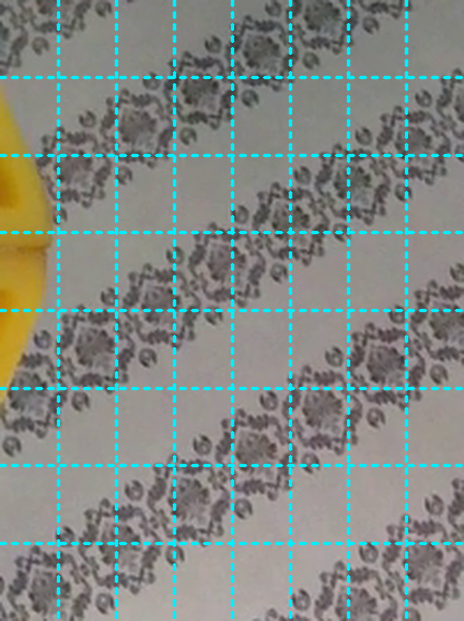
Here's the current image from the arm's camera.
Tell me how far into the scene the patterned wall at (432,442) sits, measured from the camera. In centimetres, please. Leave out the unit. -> 68.6
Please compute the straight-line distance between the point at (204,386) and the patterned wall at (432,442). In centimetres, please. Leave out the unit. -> 17.8
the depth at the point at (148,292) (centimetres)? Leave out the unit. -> 71.8
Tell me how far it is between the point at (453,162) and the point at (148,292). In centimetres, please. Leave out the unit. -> 26.3
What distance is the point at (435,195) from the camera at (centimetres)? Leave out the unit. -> 71.1
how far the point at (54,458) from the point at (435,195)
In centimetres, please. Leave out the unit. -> 35.5
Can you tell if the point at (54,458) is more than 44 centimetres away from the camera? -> Yes.
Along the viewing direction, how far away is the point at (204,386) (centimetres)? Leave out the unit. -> 70.5
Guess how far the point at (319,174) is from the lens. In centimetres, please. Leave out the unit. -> 72.1
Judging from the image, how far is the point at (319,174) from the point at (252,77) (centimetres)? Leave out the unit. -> 9.9
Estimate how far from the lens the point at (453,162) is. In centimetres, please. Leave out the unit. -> 71.4
